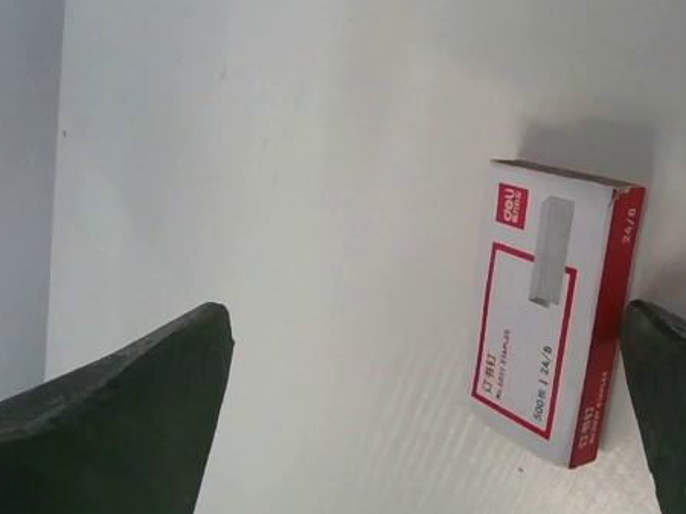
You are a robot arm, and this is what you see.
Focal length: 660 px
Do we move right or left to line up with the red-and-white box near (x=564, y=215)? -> For alignment with the red-and-white box, the direction of travel is right.
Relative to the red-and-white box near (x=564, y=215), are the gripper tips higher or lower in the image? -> The gripper tips are lower in the image.
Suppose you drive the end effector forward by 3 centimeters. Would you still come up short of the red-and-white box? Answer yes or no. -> No
